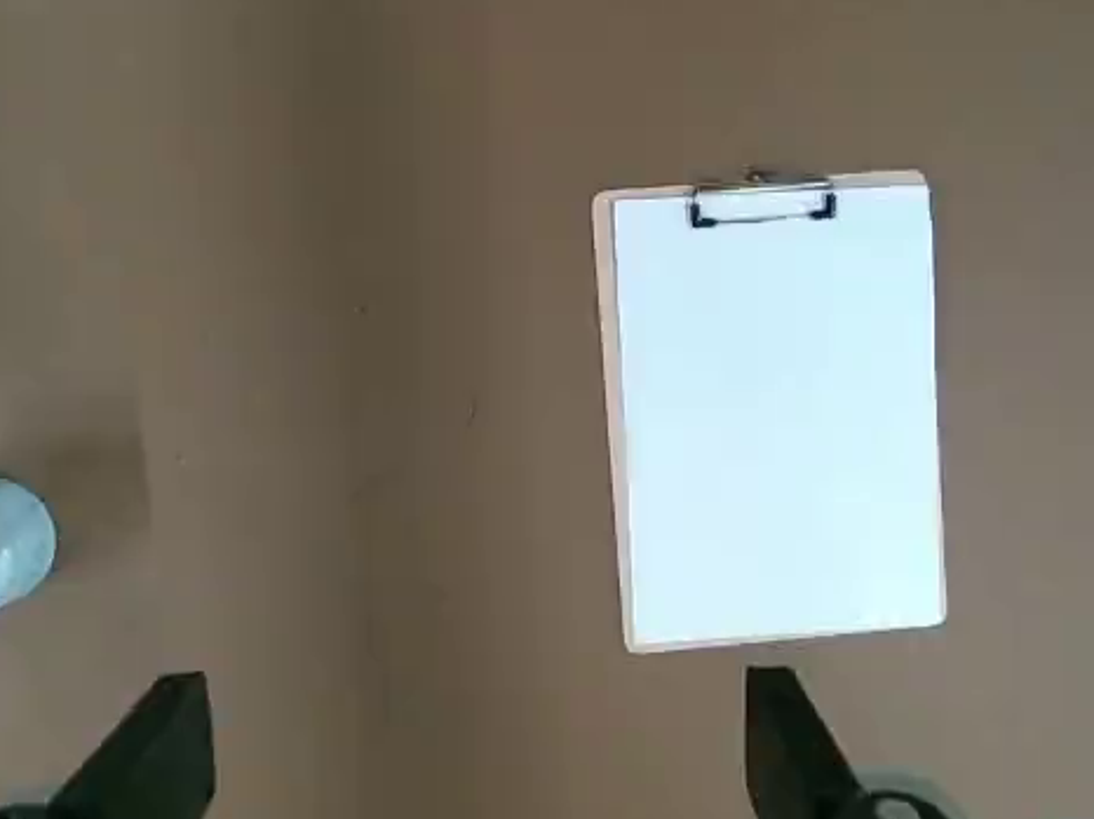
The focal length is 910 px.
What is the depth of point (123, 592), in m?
0.600
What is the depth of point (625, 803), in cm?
61.6
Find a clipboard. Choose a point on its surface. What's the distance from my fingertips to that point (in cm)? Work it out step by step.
Where the fingertips would meet: at (486, 674), depth ≈ 15.6 cm
Clipboard: at (764, 299), depth ≈ 59.9 cm
Forward = object depth − fingertip depth = 59.9 − 15.6 = 44.3 cm
Right of the fingertips ≈ 15.9 cm
Down from the fingertips ≈ -9.2 cm
Straight-line distance = √(forward² + right² + down²) = √(44.3² + 15.9² + (-9.2)²) = 48.0 cm
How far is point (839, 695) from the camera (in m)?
0.617
